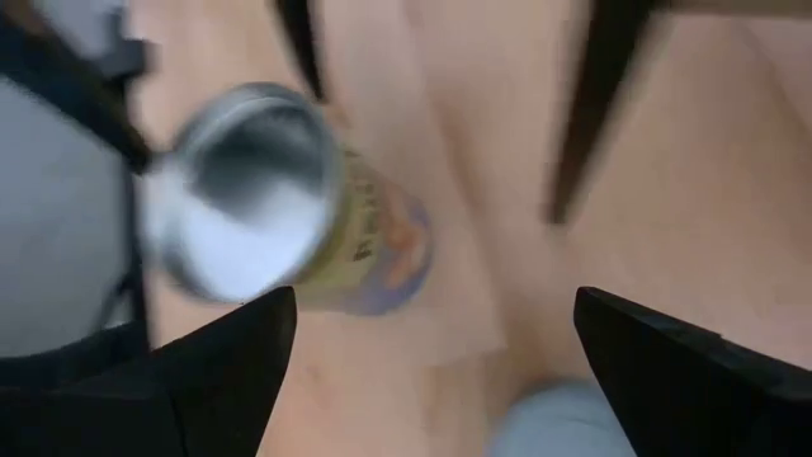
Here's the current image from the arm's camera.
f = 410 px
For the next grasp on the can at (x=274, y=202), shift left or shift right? Looks like left.
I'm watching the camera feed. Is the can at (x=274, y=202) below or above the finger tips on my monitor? The can at (x=274, y=202) appears above the finger tips in the image.
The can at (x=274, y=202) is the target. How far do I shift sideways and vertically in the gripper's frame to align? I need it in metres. It's 0.045 metres left and 0.024 metres up.
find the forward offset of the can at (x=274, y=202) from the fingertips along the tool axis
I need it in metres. Still 0.011 metres.
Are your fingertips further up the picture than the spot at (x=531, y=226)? No.
